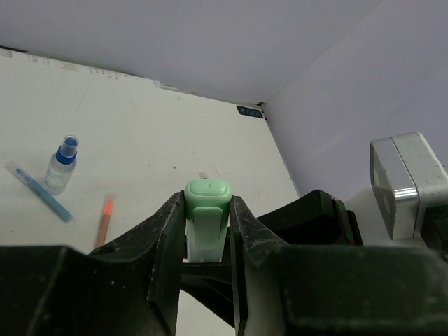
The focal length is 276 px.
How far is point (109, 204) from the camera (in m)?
0.453
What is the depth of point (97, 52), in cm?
57.1
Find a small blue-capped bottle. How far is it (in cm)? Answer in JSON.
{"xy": [62, 164], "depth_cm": 35.4}
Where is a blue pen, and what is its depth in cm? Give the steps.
Pixel: (37, 190)
Edge pixels: (14, 167), (70, 220)
Apparent size = sqrt((70 - 14)**2 + (220 - 167)**2) = 77 px
Real size ~ 11.1 cm
Depth = focal length * real size / apparent size = 276 * 11.1 / 77 = 39.8 cm
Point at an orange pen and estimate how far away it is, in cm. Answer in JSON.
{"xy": [105, 218], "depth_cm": 43.7}
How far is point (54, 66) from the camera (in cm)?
52.0
